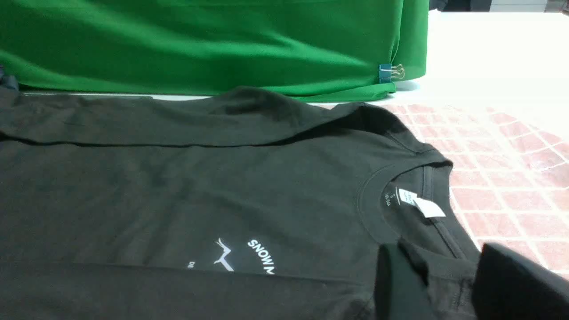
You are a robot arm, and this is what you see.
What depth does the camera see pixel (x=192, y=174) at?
45.7 cm.
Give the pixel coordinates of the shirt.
(x=177, y=186)
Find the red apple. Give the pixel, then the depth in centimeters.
No red apple in view.
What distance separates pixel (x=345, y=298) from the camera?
31.4 cm.
